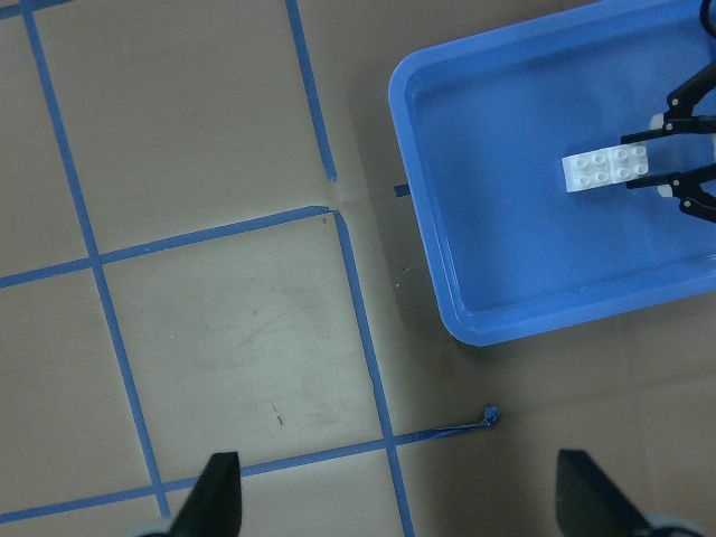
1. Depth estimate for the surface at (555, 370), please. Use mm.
503 mm
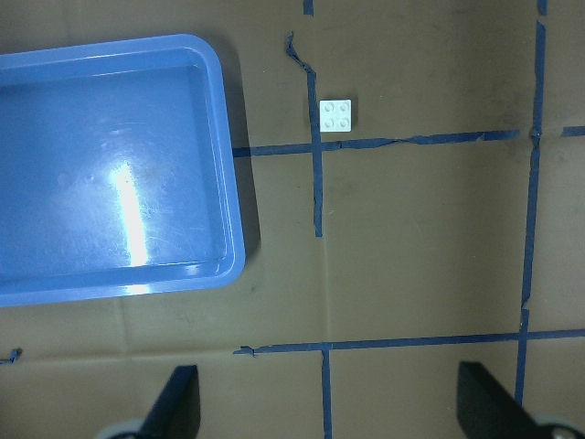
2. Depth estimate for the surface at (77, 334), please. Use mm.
517 mm
